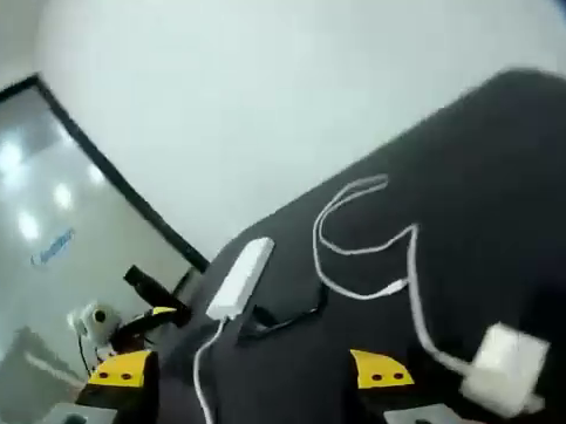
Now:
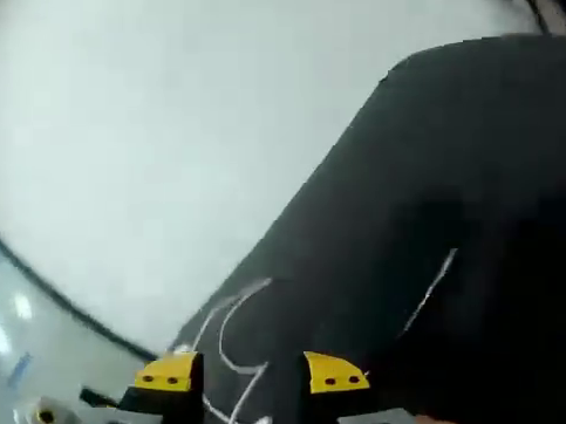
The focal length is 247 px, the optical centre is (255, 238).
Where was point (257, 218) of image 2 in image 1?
[359, 142]
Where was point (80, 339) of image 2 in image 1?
[129, 222]
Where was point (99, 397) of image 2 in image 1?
[146, 279]
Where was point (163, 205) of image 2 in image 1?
[273, 104]
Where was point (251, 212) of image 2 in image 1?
[356, 135]
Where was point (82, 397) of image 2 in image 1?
[127, 278]
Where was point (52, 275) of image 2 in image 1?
[117, 156]
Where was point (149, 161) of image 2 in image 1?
[272, 60]
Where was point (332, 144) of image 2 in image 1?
[440, 104]
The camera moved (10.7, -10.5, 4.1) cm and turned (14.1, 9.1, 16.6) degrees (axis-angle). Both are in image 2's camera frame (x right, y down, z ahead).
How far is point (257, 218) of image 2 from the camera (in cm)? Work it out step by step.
Same point in image 1: (359, 142)
Lens distortion: too large to triangulate
Estimated depth ≈ 59.8 cm
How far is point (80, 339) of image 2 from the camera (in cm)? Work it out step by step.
Same point in image 1: (129, 222)
Lens distortion: too large to triangulate
Estimated depth ≈ 83.4 cm
